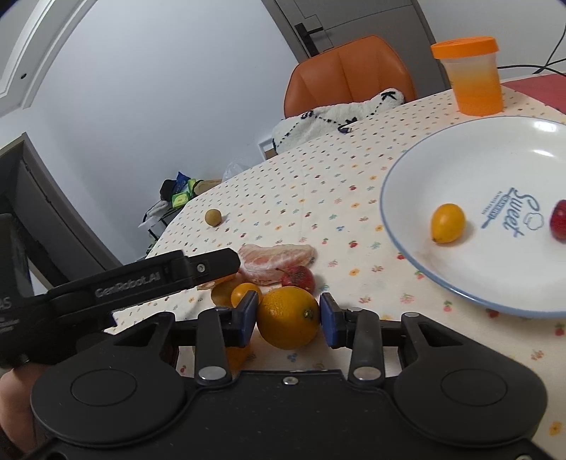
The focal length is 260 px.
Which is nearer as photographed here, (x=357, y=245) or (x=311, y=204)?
(x=357, y=245)

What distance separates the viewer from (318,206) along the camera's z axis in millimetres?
285

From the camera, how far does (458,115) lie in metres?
0.296

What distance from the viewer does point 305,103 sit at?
2.819 feet

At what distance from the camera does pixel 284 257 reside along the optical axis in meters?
0.214

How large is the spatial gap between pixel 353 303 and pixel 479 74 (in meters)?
0.330

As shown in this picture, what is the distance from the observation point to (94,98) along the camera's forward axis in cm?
148.9

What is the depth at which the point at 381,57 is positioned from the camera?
66.0cm

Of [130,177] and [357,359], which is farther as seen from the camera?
[130,177]

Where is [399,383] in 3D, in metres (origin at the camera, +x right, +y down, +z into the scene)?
(0.025, 0.035, 0.051)

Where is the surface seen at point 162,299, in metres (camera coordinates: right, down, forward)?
(-0.163, 0.082, 0.300)

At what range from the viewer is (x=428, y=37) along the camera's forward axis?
113.7cm

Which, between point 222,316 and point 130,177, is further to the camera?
point 130,177

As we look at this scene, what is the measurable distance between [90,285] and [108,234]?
2.918 metres

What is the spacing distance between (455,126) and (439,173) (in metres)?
0.057

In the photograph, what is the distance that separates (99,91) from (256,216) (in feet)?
7.091

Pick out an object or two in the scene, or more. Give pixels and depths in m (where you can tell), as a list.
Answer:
- table [318,184]: 0.328 m
- kumquat [448,223]: 0.146 m
- bowl [399,176]: 0.192 m
- red fruit [559,219]

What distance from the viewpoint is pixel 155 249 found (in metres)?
0.451
